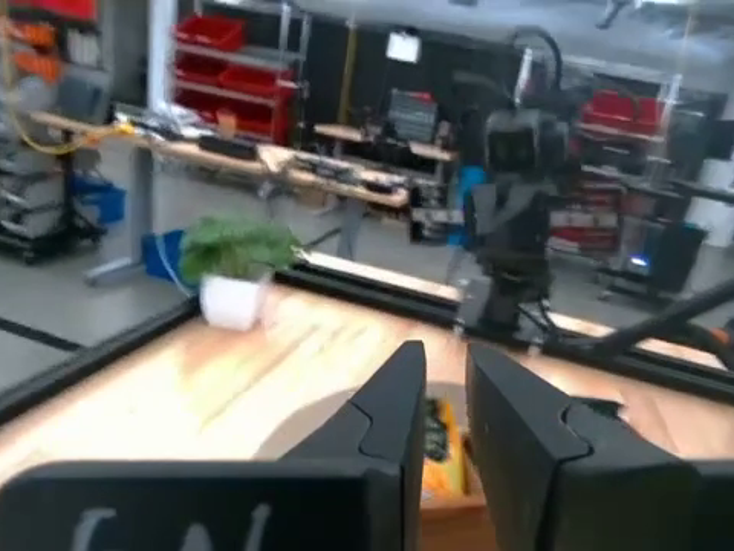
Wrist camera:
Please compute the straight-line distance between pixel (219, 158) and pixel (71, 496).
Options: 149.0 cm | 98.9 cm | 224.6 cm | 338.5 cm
224.6 cm

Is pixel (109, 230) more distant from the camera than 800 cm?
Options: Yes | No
No

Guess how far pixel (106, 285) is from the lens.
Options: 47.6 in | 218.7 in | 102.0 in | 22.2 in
102.0 in

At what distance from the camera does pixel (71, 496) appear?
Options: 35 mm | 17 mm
35 mm

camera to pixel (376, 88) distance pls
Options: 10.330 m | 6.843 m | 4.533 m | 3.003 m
4.533 m

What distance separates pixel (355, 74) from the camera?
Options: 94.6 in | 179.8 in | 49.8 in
179.8 in

